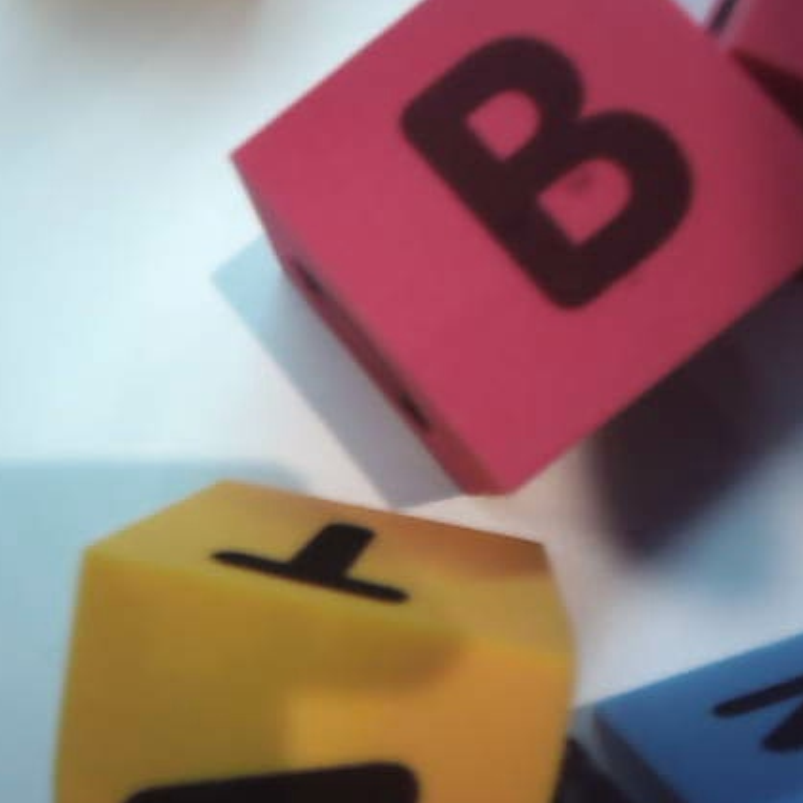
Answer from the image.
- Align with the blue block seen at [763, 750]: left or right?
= right
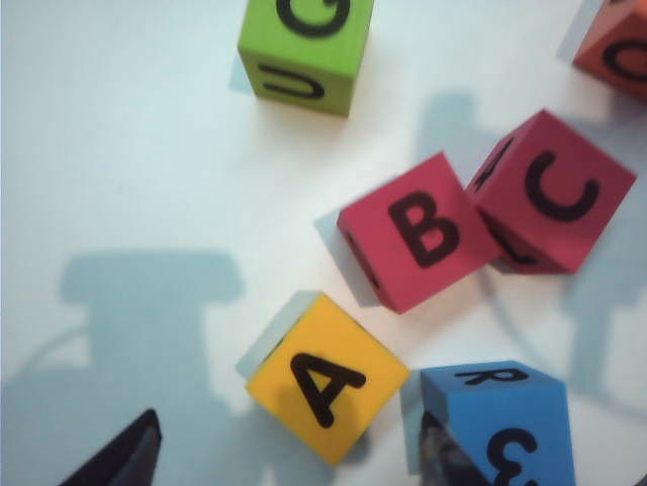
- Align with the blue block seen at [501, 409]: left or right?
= right
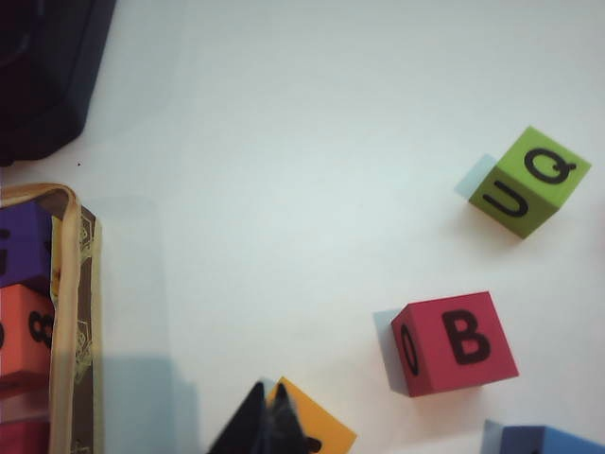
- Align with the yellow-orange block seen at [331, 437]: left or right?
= right
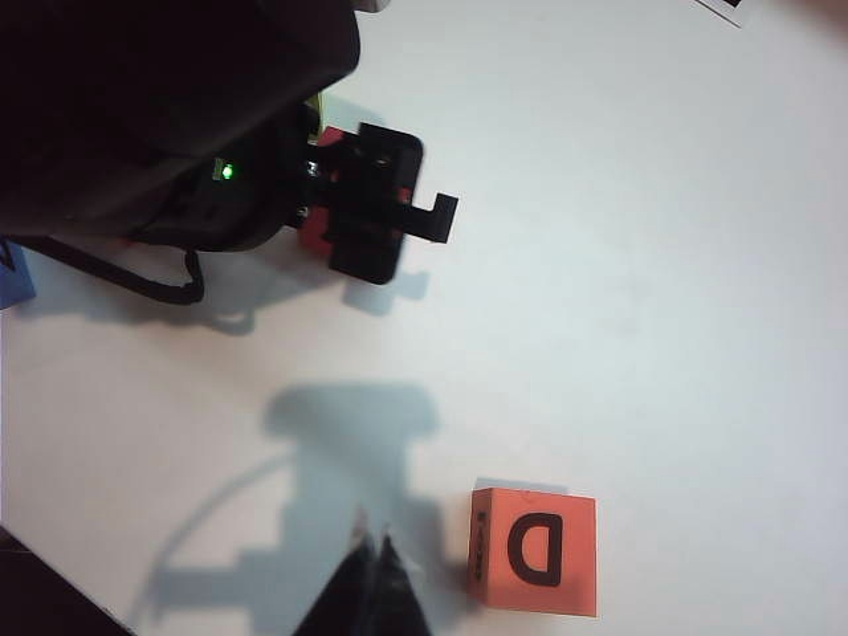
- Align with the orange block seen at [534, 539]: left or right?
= right
